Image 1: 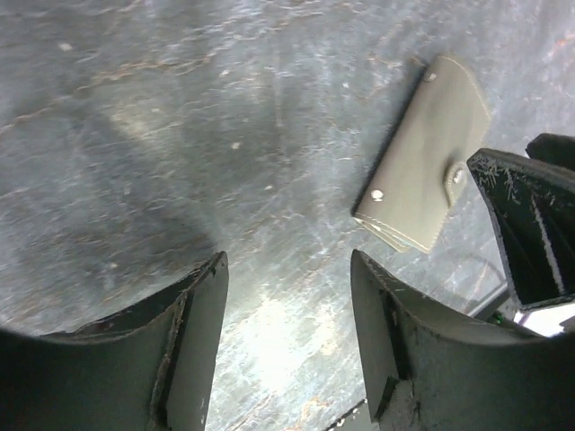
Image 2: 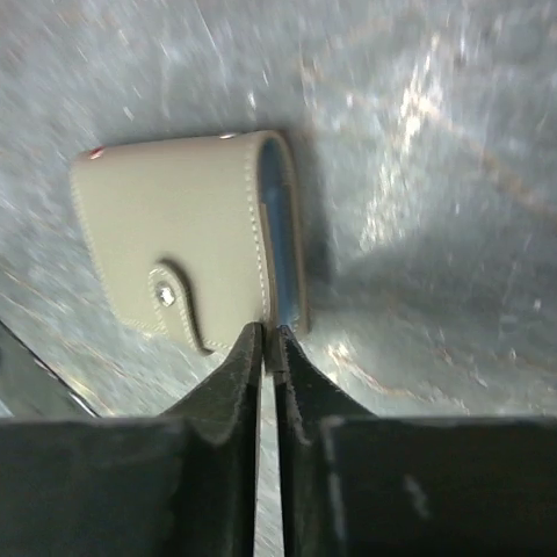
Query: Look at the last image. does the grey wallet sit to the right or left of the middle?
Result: left
